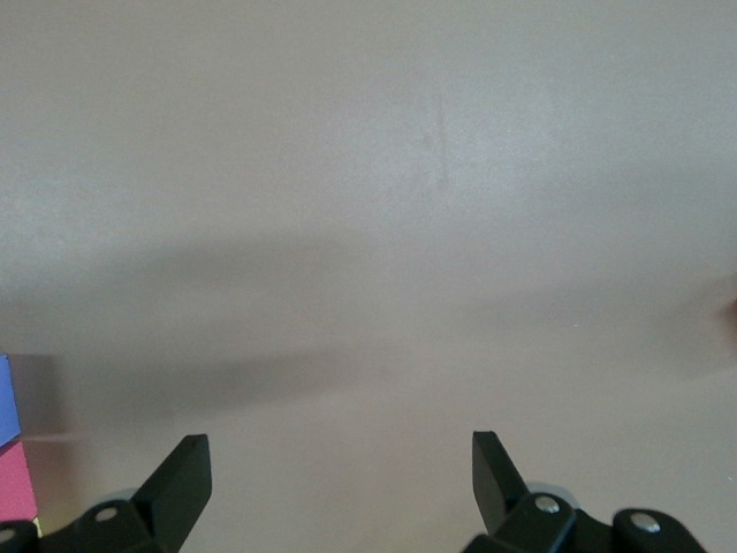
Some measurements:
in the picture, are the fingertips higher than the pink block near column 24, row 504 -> yes
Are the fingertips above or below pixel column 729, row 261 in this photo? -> below
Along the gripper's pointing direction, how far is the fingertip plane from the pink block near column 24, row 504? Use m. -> 0.151
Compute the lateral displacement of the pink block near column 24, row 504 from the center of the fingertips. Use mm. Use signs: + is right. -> -243
